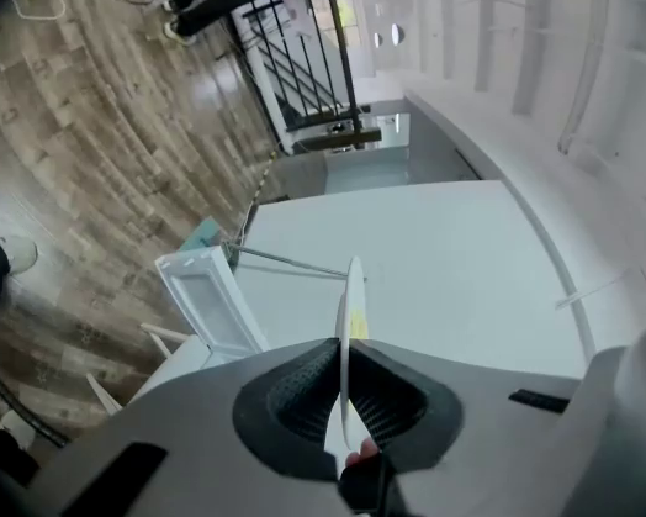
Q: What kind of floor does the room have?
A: Wood-look plank flooring
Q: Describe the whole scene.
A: A gripper with dark, ribbed fingers is holding a thin white object upright in front of a large white surface. A white tray-like item and a white chair or stool are on the left, above a brown plank floor. Black railings are near the top, and parts of people's legs and shoes show at the left and top edges.
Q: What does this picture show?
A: It shows a close view from a gripper holding a thin white item beside a white table-like surface in an indoor room.
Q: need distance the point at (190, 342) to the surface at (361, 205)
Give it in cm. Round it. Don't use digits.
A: one hundred eighteen centimetres
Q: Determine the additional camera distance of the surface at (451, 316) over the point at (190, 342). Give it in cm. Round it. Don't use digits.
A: twenty centimetres
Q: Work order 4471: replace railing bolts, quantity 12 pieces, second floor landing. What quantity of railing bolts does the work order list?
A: 12 pieces
